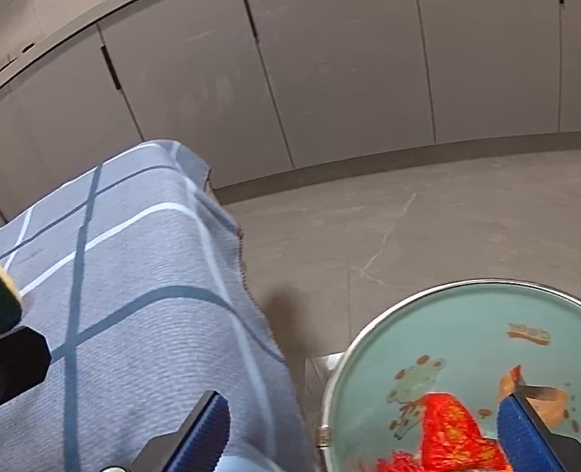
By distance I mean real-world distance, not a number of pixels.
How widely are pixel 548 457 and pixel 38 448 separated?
0.20 meters

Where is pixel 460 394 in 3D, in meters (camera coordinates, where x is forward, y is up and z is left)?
(0.307, -0.136, -0.146)

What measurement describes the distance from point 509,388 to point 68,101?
134.5 centimetres

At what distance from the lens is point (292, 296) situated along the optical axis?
90.9 centimetres

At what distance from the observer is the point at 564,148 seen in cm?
104.2

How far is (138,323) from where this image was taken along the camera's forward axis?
0.614ft

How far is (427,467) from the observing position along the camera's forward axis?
0.26 meters

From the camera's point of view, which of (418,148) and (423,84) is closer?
(423,84)

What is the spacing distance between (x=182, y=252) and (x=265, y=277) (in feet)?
2.49

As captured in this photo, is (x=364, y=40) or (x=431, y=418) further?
(x=364, y=40)

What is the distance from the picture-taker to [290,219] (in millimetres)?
1155

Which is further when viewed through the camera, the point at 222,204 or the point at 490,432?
the point at 222,204

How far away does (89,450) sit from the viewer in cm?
13.4

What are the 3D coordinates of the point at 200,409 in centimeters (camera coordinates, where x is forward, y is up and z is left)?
(10.1, -4.6, 2.6)

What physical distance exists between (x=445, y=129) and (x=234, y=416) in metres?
1.11

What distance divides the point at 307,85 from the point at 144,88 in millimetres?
472

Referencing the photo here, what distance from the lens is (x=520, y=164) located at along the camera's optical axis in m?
1.06

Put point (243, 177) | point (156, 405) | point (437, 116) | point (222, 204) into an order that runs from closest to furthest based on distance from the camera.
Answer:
point (156, 405)
point (437, 116)
point (243, 177)
point (222, 204)

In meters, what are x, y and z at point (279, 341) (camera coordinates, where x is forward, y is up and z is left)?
(0.816, -0.216, 0.026)

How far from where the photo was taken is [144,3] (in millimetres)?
919

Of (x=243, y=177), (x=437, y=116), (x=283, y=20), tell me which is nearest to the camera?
(x=283, y=20)

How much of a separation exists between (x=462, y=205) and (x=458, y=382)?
0.77 meters

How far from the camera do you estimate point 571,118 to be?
0.98 metres
